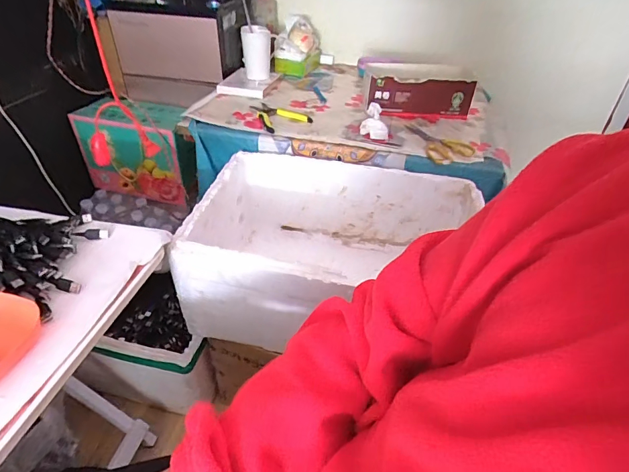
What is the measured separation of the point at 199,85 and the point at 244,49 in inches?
6.31

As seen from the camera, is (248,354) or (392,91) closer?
(248,354)

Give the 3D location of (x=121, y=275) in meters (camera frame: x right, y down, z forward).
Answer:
(-0.263, 0.054, 0.539)

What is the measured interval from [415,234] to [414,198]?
0.087 metres

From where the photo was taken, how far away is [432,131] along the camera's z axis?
90.6 cm

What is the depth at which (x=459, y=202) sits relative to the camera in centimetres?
78.5

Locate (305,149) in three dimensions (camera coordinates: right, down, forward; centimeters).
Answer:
(-2.0, -18.7, 85.6)

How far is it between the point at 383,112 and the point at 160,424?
886mm

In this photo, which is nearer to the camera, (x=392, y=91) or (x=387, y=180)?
(x=387, y=180)

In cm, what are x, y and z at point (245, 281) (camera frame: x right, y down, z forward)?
(-10.9, 7.2, 62.9)

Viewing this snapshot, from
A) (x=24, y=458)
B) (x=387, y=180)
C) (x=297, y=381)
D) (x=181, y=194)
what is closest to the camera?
(x=297, y=381)

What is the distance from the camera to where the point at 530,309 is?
0.200 meters

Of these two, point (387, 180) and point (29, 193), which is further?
point (29, 193)

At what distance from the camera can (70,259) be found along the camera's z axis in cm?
55.6

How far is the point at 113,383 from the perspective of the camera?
3.022ft

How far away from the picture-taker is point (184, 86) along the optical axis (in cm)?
111.6

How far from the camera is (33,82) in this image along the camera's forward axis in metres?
0.997

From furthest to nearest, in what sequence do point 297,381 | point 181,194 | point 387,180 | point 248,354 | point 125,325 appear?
point 181,194 → point 125,325 → point 387,180 → point 248,354 → point 297,381

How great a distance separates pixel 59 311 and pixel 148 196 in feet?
2.497

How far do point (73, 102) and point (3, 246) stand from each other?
67.3 cm

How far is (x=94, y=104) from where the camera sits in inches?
42.21

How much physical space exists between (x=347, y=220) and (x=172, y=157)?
1.635 ft

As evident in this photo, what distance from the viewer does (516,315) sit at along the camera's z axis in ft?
0.675
